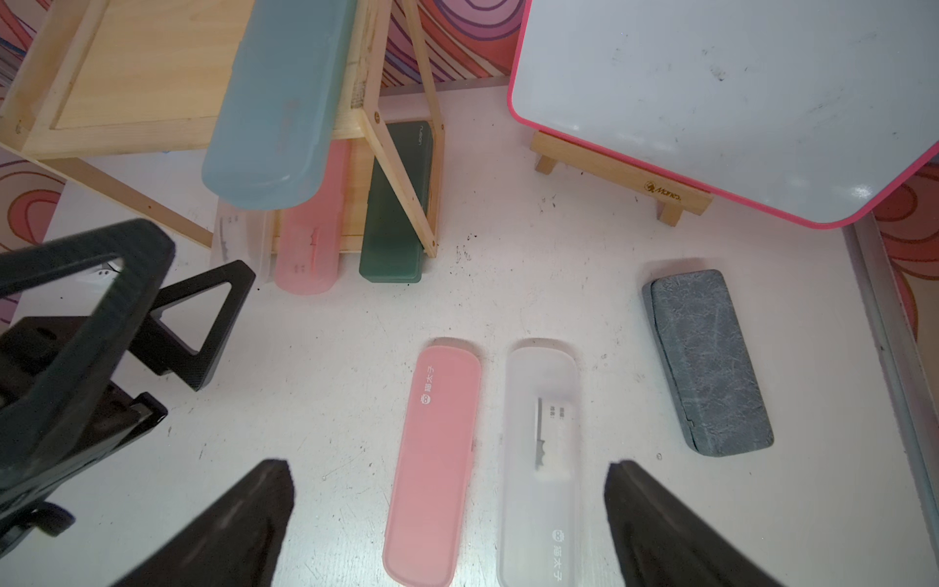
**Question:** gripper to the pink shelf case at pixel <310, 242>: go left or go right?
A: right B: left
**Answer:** B

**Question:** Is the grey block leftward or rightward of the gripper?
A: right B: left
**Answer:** A

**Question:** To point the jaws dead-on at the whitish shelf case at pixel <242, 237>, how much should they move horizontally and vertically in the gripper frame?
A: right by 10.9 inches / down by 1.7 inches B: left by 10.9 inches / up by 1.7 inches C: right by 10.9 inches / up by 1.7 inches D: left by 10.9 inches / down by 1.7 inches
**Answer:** D

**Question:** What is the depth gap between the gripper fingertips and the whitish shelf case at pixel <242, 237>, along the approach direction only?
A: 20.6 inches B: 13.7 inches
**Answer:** B

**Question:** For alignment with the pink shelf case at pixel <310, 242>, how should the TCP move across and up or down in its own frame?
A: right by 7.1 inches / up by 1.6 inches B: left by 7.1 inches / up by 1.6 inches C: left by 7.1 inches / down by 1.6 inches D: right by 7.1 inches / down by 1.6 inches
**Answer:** C

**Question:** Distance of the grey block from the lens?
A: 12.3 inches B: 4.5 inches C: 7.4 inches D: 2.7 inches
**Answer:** A

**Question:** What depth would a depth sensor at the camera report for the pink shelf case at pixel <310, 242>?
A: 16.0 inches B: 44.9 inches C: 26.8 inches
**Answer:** A

